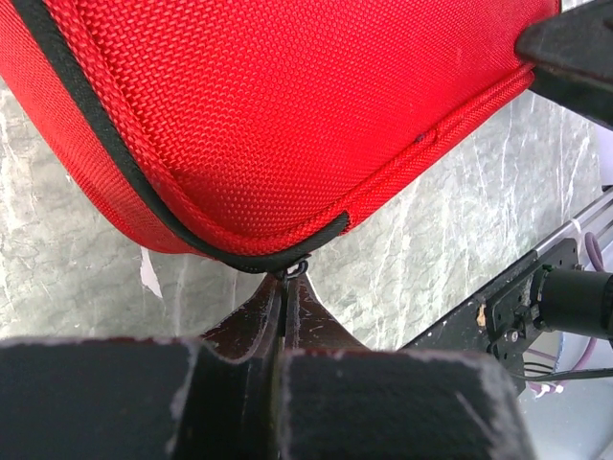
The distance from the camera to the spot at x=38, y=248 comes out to 147 millimetres.
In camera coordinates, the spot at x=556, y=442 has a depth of 428 millimetres.
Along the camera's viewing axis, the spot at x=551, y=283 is 364 millimetres out.
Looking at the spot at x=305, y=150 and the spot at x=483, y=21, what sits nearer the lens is the spot at x=305, y=150.
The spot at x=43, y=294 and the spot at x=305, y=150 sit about 121 millimetres from each other.
